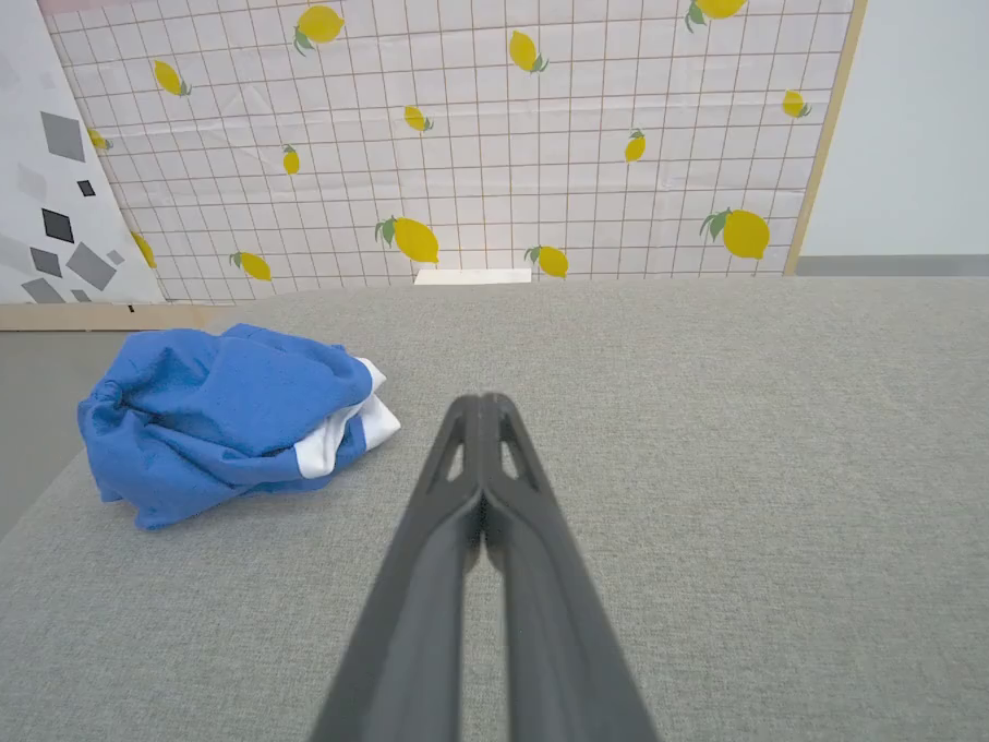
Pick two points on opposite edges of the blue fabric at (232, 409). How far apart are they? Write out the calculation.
True size ≈ 13.6 cm
Edge pixels: (87, 445), (369, 376)
Size in pixels = √((369 - 87)² + (445 - 376)²) = 290 px
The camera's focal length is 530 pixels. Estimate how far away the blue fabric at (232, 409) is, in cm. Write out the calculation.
Depth = focal length · true size / size in pixels = 530 · 13.6 / 290 = 24.9 cm
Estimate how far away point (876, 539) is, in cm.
23.8
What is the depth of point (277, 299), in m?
0.52
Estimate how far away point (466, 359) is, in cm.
38.1
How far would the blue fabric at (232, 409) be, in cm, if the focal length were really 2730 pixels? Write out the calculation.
Depth = focal length · true size / size in pixels = 2730 · 13.6 / 290 = 128.0 cm
